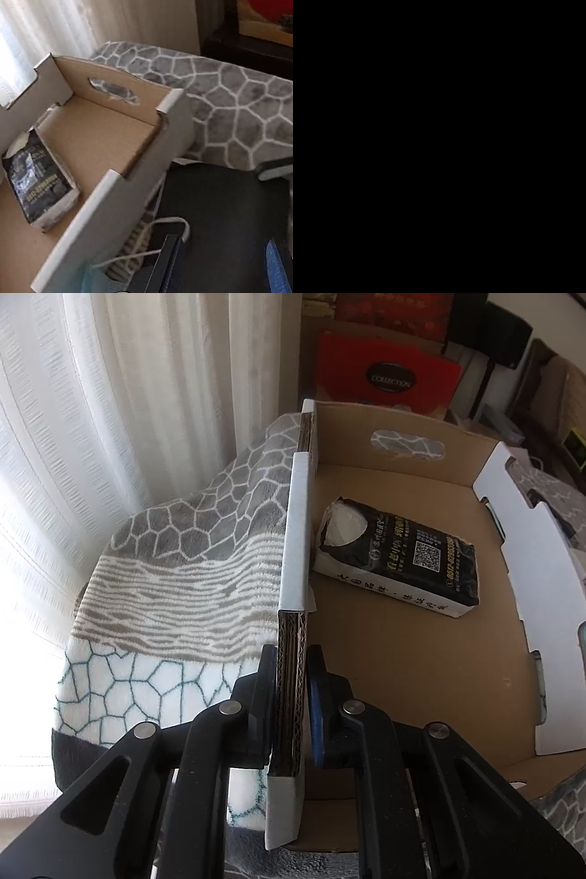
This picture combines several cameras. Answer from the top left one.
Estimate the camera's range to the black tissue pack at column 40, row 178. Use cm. About 25.9 cm.
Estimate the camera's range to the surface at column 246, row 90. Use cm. About 28.6 cm.
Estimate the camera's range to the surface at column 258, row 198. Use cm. About 21.4 cm.
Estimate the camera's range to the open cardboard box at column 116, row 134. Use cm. About 29.7 cm.
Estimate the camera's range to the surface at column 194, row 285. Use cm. About 19.4 cm.
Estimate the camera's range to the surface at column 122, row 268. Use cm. About 21.9 cm.
